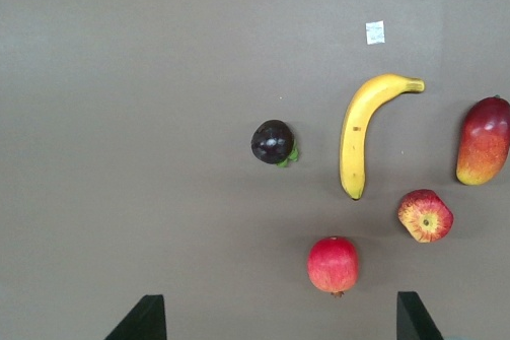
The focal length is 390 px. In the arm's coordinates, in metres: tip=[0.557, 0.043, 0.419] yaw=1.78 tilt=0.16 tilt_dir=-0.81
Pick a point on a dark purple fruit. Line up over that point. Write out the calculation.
Dark purple fruit: at (273, 140)
Where the gripper would land: (339, 149)
Gap right in the picture ≈ -0.090 m
Gap up in the picture ≈ 0.015 m
Picture right, in the arm's axes = (cos(yaw), sin(yaw)) = (cos(1.78), sin(1.78)) = (-0.208, 0.978)
Picture up, in the arm's axes = (-sin(yaw), cos(yaw)) = (-0.978, -0.208)
Move = gap right × picture right + gap up × picture up = -0.090 × (-0.208, 0.978) + 0.015 × (-0.978, -0.208) = (0.004, -0.091) m
Goal = tip + move = (0.557, 0.043) + (0.004, -0.091) = (0.561, -0.048) m
Distance to move = √(0.004² + (-0.091)²) = 0.091 m
Lined up already (within 0.02 m)? 0.091 ≥ 0.02, so no
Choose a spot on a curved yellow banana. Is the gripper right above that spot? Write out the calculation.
Curved yellow banana: at (361, 130)
Where the gripper would land: (339, 149)
Gap right in the picture ≈ 0.030 m
Gap up in the picture ≈ 0.027 m
Picture right, in the arm's axes = (cos(yaw), sin(yaw)) = (cos(1.78), sin(1.78)) = (-0.208, 0.978)
Picture up, in the arm's axes = (-sin(yaw), cos(yaw)) = (-0.978, -0.208)
Move = gap right × picture right + gap up × picture up = 0.030 × (-0.208, 0.978) + 0.027 × (-0.978, -0.208) = (-0.033, 0.024) m
Goal = tip + move = (0.557, 0.043) + (-0.033, 0.024) = (0.524, 0.067) m
Distance to move = √((-0.033)² + 0.024²) = 0.041 m
Lined up (within 0.02 m)? 0.041 ≥ 0.02, so no
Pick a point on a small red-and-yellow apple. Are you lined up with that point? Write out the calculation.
Small red-and-yellow apple: at (425, 214)
Where the gripper would land: (339, 149)
Gap right in the picture ≈ 0.116 m
Gap up in the picture ≈ -0.085 m
Picture right, in the arm's axes = (cos(yaw), sin(yaw)) = (cos(1.78), sin(1.78)) = (-0.208, 0.978)
Picture up, in the arm's axes = (-sin(yaw), cos(yaw)) = (-0.978, -0.208)
Move = gap right × picture right + gap up × picture up = 0.116 × (-0.208, 0.978) + (-0.085) × (-0.978, -0.208) = (0.059, 0.131) m
Goal = tip + move = (0.557, 0.043) + (0.059, 0.131) = (0.616, 0.174) m
Distance to move = √(0.059² + 0.131²) = 0.144 m
Lined up (within 0.02 m)? 0.144 ≥ 0.02, so no
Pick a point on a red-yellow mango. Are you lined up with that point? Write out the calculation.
Red-yellow mango: at (485, 140)
Where the gripper would land: (339, 149)
Gap right in the picture ≈ 0.188 m
Gap up in the picture ≈ 0.015 m
Picture right, in the arm's axes = (cos(yaw), sin(yaw)) = (cos(1.78), sin(1.78)) = (-0.208, 0.978)
Picture up, in the arm's axes = (-sin(yaw), cos(yaw)) = (-0.978, -0.208)
Move = gap right × picture right + gap up × picture up = 0.188 × (-0.208, 0.978) + 0.015 × (-0.978, -0.208) = (-0.054, 0.181) m
Goal = tip + move = (0.557, 0.043) + (-0.054, 0.181) = (0.503, 0.224) m
Distance to move = √((-0.054)² + 0.181²) = 0.189 m
Lined up (within 0.02 m)? 0.189 ≥ 0.02, so no
